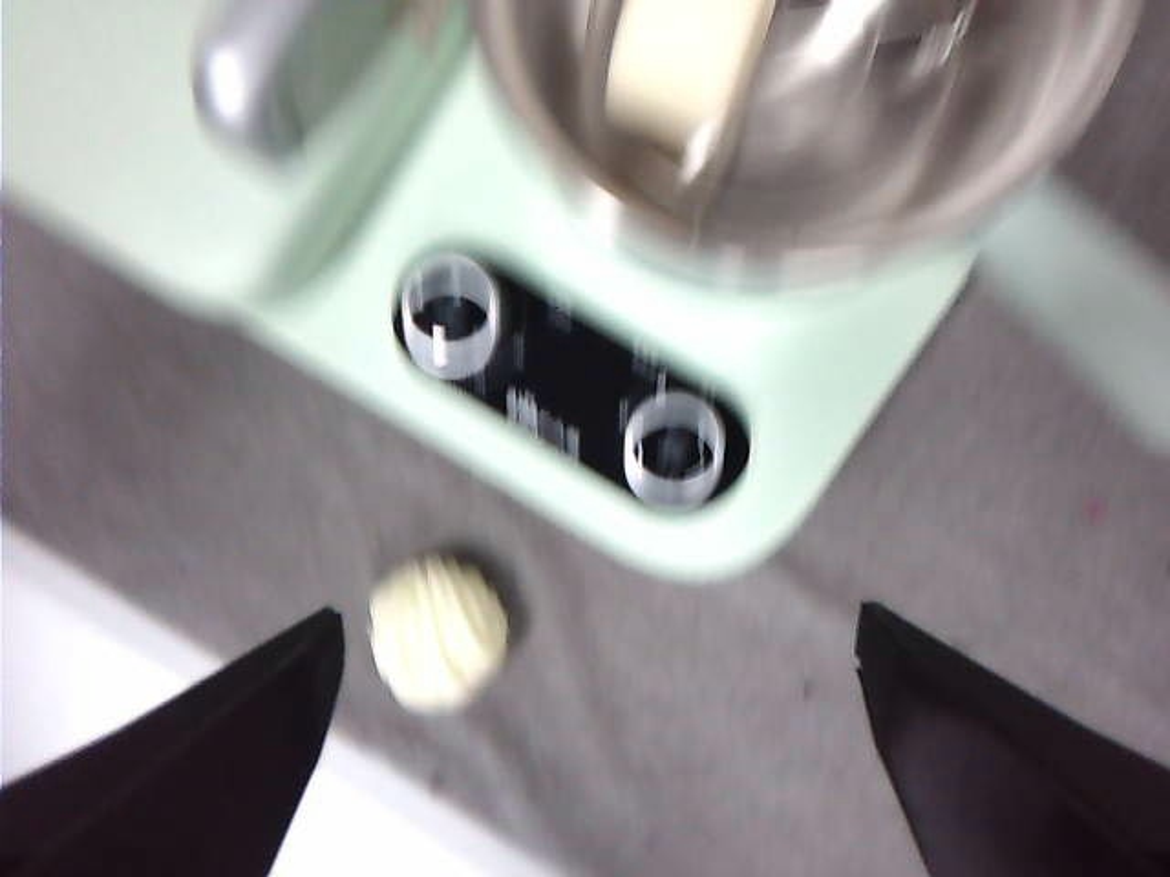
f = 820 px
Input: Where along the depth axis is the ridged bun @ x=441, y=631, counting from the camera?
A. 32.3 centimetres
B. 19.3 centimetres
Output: A
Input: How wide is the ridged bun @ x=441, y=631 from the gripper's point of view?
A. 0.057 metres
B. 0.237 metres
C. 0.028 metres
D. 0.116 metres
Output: A
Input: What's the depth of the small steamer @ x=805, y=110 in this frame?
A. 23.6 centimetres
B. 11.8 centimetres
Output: A
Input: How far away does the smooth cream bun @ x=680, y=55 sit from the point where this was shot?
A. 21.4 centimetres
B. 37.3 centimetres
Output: A
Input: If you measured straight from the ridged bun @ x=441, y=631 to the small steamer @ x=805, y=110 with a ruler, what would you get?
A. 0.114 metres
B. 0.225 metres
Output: B
